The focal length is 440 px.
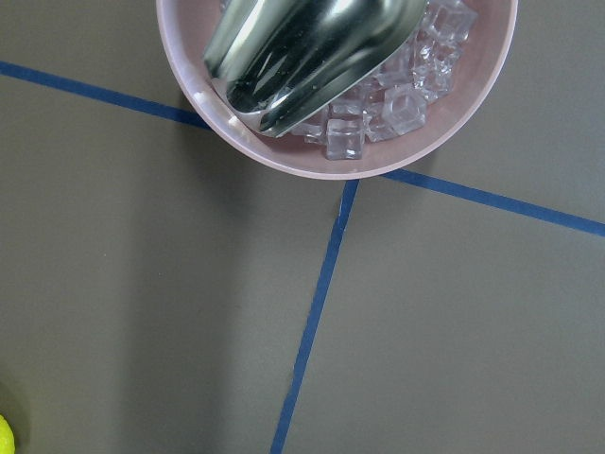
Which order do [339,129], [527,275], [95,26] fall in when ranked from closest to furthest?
[339,129]
[95,26]
[527,275]

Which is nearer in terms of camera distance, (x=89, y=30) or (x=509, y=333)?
(x=89, y=30)

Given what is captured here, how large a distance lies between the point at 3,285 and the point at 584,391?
0.501 metres

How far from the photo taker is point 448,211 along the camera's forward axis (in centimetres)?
35.3

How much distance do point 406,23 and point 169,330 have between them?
0.292 m

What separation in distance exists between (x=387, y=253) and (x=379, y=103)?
0.124 meters

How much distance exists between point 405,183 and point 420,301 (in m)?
0.099

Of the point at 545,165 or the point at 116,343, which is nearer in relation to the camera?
the point at 545,165

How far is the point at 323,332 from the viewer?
0.368 m

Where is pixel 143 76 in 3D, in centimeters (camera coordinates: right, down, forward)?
(-12.5, -11.7, 34.2)

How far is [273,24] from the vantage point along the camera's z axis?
0.259 m

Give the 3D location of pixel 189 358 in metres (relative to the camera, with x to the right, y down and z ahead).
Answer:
(-0.097, 0.113, 0.372)

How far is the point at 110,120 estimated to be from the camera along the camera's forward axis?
346 millimetres

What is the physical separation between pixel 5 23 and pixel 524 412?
20.84 inches

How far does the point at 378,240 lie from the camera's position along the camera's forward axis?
0.357m

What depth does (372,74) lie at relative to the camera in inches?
11.46

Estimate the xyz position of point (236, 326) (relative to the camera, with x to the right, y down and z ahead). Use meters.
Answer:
(-0.056, 0.085, 0.368)

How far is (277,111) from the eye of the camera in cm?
27.9

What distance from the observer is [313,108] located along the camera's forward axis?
274mm

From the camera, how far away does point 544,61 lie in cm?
33.7

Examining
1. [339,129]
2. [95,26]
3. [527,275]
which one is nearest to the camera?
[339,129]

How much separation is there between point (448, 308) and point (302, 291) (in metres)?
0.122
